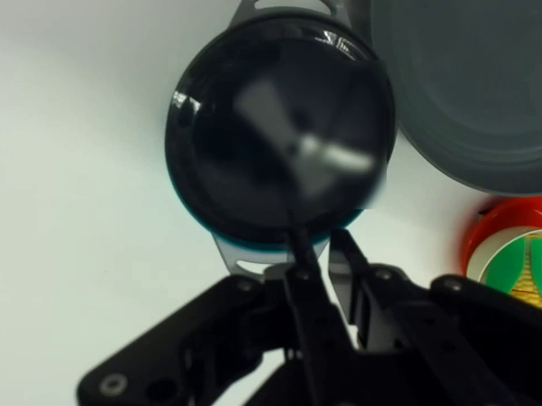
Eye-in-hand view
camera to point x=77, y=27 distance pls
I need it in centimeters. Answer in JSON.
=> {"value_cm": 24}
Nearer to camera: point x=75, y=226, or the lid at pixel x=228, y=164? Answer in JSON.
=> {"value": "lid at pixel x=228, y=164"}
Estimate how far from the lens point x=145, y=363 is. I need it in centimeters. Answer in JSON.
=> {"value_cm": 9}
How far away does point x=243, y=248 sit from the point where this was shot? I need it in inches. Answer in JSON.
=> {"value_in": 8}
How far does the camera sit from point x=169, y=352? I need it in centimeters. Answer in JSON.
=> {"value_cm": 9}
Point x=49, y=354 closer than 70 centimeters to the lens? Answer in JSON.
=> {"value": true}
